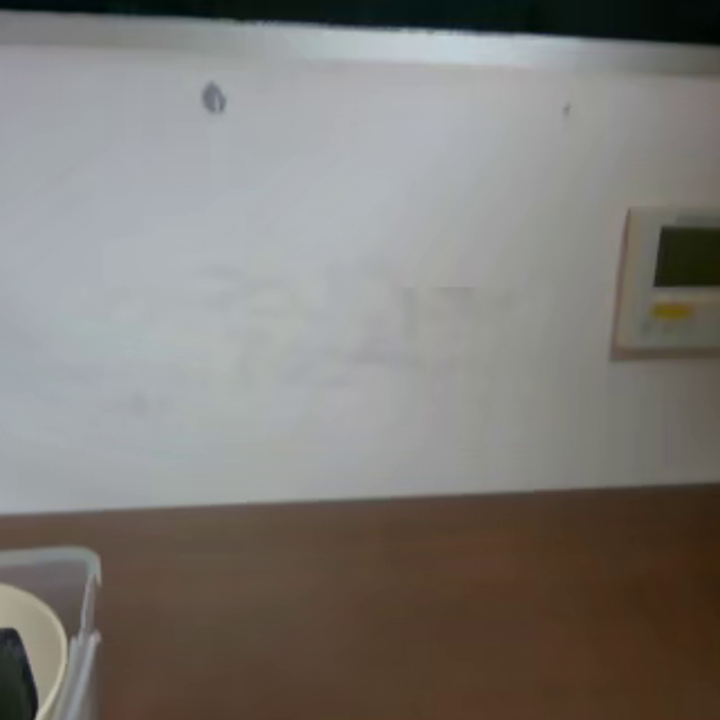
Measured at the fingertips, my distance to the container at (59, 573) is 311 mm.
